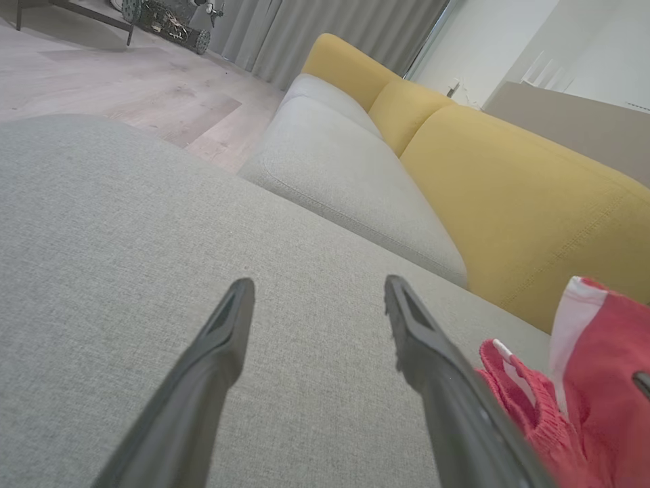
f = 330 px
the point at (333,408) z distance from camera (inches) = 8.9
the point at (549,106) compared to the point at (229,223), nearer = point at (229,223)
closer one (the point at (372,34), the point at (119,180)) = point at (119,180)
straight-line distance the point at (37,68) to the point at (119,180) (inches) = 55.3
